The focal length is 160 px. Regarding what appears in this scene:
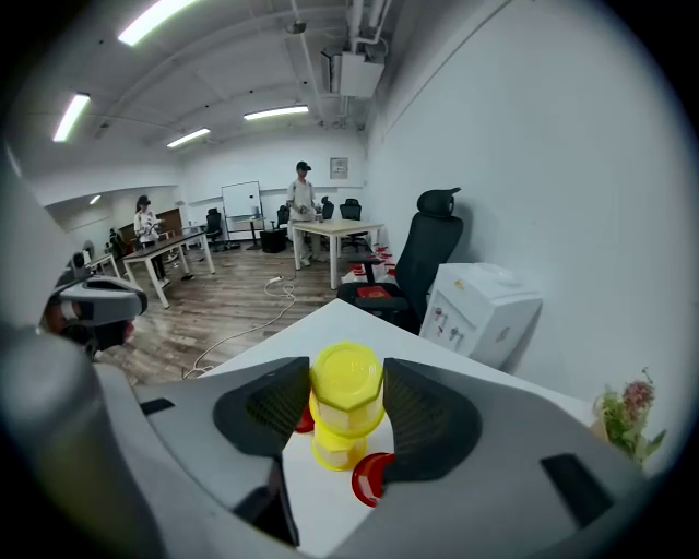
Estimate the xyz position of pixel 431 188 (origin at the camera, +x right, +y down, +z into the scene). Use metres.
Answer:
(0.645, -0.676, 1.091)

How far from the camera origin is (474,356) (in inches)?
16.58

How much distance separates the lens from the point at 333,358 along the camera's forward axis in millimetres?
100

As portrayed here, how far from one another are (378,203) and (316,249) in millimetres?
1390

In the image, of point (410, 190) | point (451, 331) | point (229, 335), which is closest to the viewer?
point (451, 331)

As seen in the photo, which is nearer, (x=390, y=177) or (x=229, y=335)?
(x=229, y=335)

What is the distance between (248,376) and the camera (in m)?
0.06

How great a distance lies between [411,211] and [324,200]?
8.100 ft

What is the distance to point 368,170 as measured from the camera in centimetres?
346.8

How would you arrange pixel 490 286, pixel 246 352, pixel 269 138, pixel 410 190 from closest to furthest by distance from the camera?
pixel 246 352 → pixel 490 286 → pixel 410 190 → pixel 269 138

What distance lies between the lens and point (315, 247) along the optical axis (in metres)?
2.89

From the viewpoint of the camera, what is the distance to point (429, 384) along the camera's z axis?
0.06 meters

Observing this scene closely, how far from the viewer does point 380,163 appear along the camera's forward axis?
2429mm

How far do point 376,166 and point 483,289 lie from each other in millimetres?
3165

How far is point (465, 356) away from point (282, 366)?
0.58 m

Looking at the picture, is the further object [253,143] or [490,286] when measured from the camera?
[253,143]

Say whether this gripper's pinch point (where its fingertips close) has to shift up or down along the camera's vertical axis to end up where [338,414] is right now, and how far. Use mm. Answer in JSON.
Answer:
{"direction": "down", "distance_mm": 35}

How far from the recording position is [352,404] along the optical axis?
0.276 feet

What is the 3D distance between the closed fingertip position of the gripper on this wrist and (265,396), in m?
0.06

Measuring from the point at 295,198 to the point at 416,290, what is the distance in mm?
2286

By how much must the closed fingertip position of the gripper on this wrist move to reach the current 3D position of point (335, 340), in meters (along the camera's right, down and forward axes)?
(-0.019, 0.090, 0.251)

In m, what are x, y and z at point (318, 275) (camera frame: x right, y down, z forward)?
(-0.443, -0.018, 2.504)

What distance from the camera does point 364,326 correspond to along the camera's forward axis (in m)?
0.40

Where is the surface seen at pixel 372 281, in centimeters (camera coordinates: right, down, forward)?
(20.4, 3.4, 130.1)

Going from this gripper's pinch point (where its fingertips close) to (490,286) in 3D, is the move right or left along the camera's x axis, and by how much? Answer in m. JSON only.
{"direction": "right", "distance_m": 0.440}

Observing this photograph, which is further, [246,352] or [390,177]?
[390,177]

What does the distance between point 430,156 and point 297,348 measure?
148.9cm
